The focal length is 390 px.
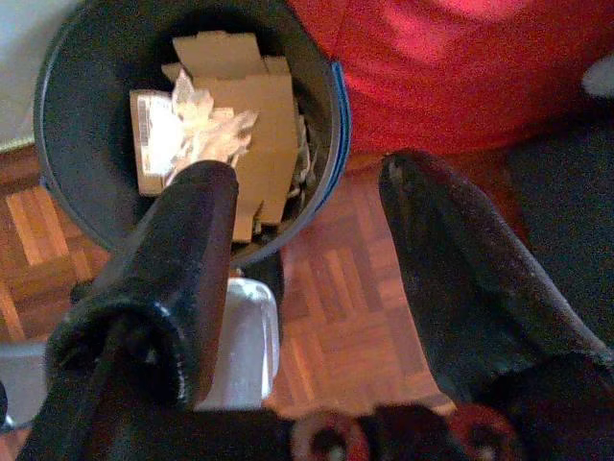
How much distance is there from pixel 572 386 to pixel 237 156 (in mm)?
467

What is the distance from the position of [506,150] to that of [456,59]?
1.027 feet

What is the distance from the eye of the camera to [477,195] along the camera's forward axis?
0.234 feet

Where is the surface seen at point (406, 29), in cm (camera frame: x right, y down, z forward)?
(7.3, -14.5, 28.6)

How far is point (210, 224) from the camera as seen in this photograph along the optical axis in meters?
0.07

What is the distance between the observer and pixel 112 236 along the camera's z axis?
431 mm

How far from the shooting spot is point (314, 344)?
2.254 ft

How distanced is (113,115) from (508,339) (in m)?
0.50

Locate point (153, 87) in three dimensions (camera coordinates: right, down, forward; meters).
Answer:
(-0.192, -0.172, 0.483)

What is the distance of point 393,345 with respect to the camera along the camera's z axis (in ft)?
2.22

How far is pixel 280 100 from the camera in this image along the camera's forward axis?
0.47 m

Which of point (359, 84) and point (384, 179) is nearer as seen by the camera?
point (384, 179)

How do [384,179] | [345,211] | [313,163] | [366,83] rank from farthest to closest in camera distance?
[345,211], [313,163], [366,83], [384,179]

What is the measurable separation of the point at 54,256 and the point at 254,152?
44.2cm

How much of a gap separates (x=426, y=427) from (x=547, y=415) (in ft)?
0.07

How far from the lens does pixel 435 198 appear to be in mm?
73

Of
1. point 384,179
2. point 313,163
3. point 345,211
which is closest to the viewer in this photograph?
point 384,179

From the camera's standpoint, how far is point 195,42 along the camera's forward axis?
429 mm

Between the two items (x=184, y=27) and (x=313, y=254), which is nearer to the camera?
(x=184, y=27)

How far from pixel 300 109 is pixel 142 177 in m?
0.22

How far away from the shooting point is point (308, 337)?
687 mm

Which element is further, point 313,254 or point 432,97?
point 313,254

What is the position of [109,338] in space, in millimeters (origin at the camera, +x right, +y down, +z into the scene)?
(-31, 18, 61)
